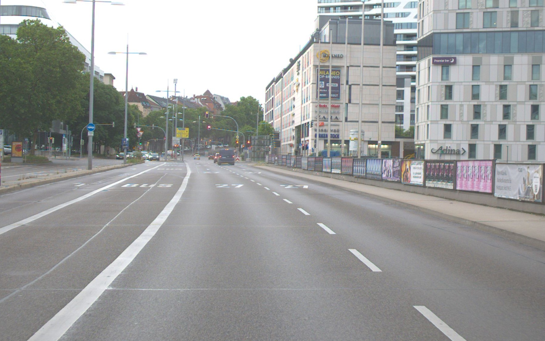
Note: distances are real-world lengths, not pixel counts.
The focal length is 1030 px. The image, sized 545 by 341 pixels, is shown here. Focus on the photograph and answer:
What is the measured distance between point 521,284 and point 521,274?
37.3 inches

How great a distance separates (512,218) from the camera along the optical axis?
21893mm

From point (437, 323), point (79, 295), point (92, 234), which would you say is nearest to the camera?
point (437, 323)

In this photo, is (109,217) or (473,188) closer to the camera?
(109,217)

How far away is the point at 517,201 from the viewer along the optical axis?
85.9 feet

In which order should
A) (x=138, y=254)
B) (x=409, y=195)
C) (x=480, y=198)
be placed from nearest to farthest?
(x=138, y=254), (x=480, y=198), (x=409, y=195)

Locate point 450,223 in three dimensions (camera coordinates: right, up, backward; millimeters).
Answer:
(3817, -1127, -22102)

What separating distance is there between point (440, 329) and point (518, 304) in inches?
66.6

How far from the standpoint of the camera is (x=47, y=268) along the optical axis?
1346 centimetres

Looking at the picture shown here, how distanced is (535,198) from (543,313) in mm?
15020

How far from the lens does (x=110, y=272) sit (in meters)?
13.0

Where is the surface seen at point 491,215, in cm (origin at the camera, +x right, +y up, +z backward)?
(494, -100, -2329)

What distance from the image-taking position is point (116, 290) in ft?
36.9

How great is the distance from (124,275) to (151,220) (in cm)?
933

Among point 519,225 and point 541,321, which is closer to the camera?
point 541,321

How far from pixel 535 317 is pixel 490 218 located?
497 inches

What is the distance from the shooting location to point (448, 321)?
30.9 feet

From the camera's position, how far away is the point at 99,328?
29.4 feet

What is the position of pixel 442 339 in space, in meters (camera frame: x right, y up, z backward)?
(1.40, -1.38, -8.53)

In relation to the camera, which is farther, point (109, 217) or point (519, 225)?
point (109, 217)

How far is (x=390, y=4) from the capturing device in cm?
4632

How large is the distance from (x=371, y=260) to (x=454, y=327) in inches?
218

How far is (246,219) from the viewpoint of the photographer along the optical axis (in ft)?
73.6
